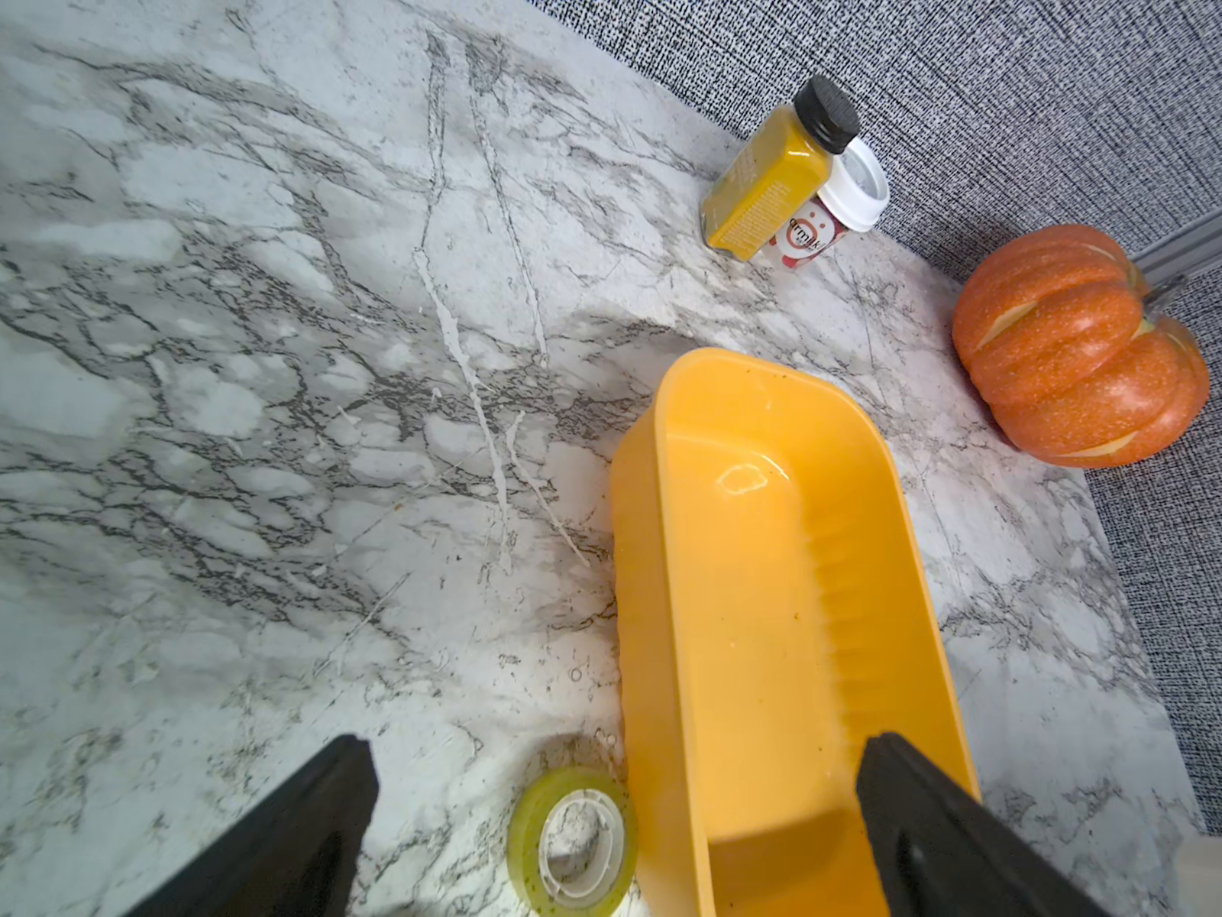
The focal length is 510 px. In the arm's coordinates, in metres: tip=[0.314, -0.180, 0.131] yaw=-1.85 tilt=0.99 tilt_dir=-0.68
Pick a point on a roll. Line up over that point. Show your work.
Roll: at (573, 841)
Going straight down, the gripper lands at: (444, 731)
Error right in the image ≈ 0.053 m
Error up in the image ≈ -0.038 m
Image right, in the arm's axes = (cos(yaw), sin(yaw)) = (cos(-1.85), sin(-1.85)) = (-0.276, -0.961)
Image up, in the arm's axes = (-sin(yaw), cos(yaw)) = (0.961, -0.276)
Move = error right · image right + error up · image up = 0.053 · (-0.276, -0.961) + (-0.038) · (0.961, -0.276) = (-0.051, -0.040) m
Goal = tip + move = (0.314, -0.180) + (-0.051, -0.040) = (0.263, -0.220) m
Length of the move = √((-0.051)² + (-0.040)²) = 0.065 m
Already lined up (within 0.02 m)? 0.065 ≥ 0.02, so no
